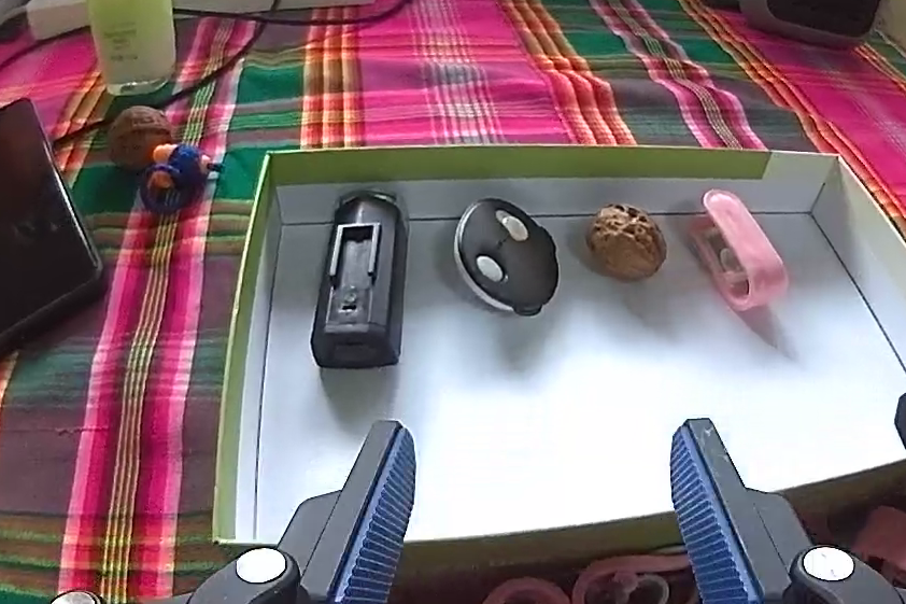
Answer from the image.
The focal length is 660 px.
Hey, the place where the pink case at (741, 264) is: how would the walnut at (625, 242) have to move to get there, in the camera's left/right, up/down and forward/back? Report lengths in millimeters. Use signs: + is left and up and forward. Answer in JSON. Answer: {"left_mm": -44, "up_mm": -8, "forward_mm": 1}
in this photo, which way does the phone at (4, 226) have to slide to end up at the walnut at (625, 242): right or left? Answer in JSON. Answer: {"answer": "right"}
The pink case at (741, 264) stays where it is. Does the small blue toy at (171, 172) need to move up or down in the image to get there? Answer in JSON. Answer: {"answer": "down"}
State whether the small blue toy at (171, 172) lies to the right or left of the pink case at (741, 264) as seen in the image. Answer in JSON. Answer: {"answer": "left"}
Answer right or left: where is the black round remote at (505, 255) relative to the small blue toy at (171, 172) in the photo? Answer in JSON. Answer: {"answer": "right"}
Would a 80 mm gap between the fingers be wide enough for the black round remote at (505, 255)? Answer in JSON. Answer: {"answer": true}
